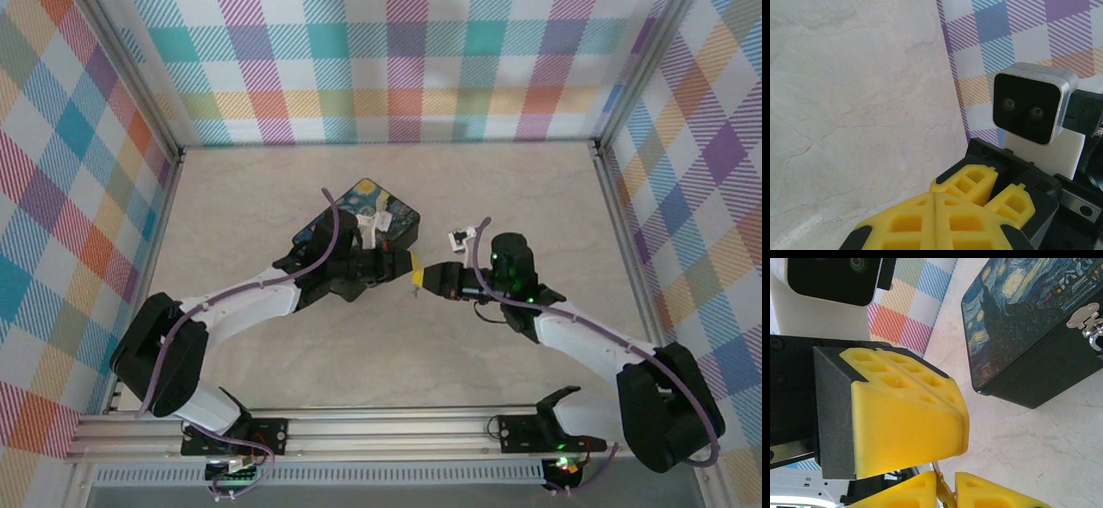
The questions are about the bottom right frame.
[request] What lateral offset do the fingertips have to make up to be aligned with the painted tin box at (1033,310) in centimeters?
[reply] 7.6 cm right or so.
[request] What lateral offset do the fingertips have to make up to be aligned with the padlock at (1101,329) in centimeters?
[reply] 11.7 cm right or so.
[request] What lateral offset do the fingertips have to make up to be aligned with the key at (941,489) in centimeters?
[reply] 0.2 cm left or so.
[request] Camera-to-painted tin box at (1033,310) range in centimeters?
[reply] Its depth is about 19.6 cm.
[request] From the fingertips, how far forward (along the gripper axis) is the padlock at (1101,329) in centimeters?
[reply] About 10.8 cm.
